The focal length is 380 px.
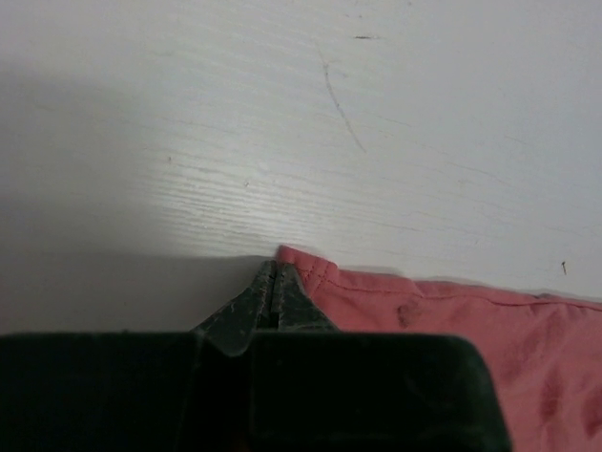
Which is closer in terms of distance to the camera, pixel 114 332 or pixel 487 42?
pixel 114 332

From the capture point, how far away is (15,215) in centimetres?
11.2

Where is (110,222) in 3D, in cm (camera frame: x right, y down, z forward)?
(-6.4, -0.1, 12.3)

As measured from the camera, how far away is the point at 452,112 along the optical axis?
186mm

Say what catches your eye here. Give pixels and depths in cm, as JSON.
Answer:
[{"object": "salmon-red t-shirt", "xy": [309, 269], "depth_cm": 15.6}]

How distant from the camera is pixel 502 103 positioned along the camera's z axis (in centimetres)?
20.1

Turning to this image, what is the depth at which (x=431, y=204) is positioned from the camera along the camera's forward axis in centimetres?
18.5

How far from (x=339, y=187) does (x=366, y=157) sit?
0.063 feet

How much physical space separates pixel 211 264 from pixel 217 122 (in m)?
0.05

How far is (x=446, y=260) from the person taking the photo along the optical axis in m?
0.19

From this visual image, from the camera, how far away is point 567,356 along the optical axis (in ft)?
0.78

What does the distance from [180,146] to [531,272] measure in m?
0.21

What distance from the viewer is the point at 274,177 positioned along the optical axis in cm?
14.8

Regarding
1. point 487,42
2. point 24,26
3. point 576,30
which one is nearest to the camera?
point 24,26

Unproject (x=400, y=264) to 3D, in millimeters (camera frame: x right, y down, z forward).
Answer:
(47, 18, 180)

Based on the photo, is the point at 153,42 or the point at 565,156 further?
the point at 565,156

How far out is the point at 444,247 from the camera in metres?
0.19

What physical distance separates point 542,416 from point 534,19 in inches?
9.23
